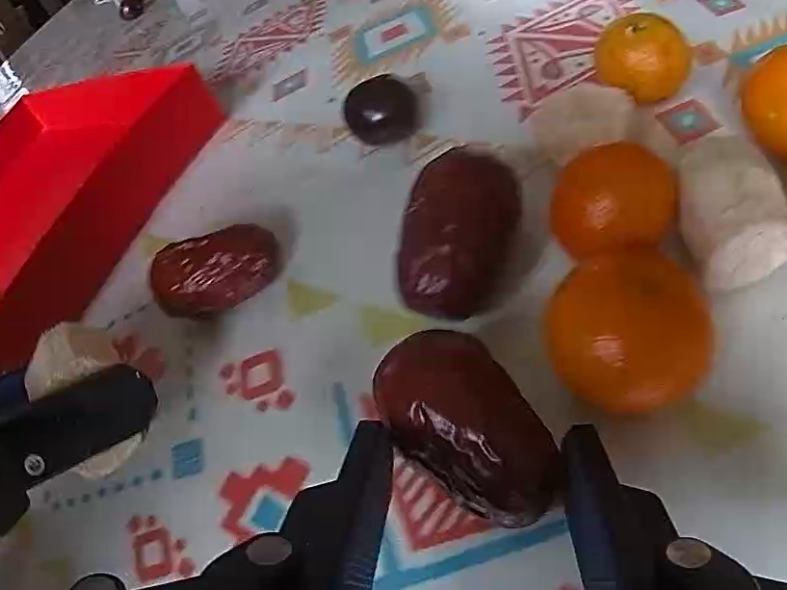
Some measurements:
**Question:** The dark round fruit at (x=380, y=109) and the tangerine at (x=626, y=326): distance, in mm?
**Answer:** around 125 mm

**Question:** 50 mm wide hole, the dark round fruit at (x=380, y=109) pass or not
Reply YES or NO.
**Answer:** YES

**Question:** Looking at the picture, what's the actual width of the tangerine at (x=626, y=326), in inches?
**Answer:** around 1.4 in

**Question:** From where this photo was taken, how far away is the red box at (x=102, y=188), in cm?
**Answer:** around 20.7 cm

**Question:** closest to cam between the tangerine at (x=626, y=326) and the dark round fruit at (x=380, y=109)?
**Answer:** the tangerine

